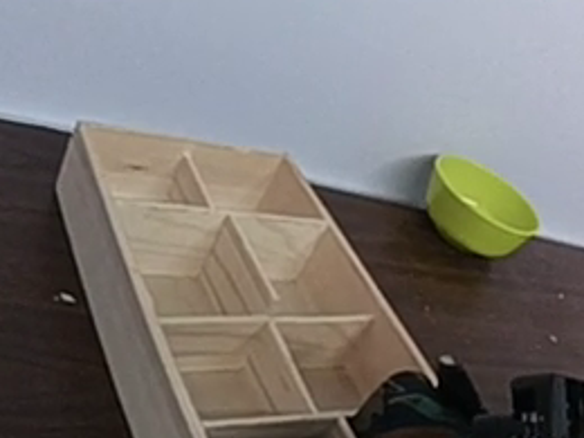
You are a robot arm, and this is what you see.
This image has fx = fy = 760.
Give the pixel coordinates of the wooden box. Write "null" for anything that's not in the picture.
x=151, y=367
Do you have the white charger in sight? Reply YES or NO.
NO
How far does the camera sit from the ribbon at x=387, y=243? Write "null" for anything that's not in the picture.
null
